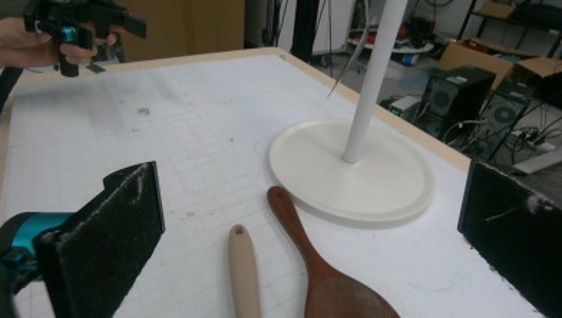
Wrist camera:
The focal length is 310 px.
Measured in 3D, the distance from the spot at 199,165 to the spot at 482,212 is 0.335 metres.
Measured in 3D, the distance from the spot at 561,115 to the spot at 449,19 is 1.336 metres.
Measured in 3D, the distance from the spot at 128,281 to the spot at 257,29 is 2.441 metres.
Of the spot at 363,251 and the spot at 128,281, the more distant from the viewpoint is the spot at 363,251.
